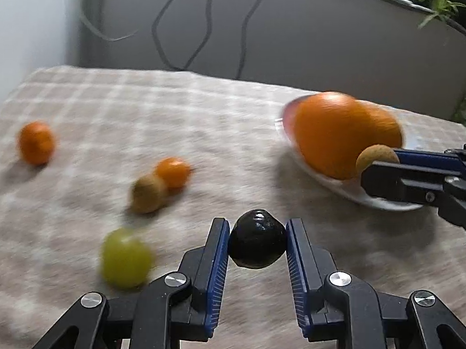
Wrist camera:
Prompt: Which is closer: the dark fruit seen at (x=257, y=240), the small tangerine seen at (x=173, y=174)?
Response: the dark fruit

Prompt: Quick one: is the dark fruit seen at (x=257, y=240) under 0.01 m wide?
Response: nope

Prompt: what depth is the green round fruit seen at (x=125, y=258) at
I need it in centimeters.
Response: around 13.5 cm

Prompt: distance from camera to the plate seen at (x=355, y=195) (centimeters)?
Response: around 20.7 cm

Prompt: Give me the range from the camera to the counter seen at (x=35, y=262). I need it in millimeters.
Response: around 131 mm

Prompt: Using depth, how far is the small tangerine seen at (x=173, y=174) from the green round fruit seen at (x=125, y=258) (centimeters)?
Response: around 8.5 cm

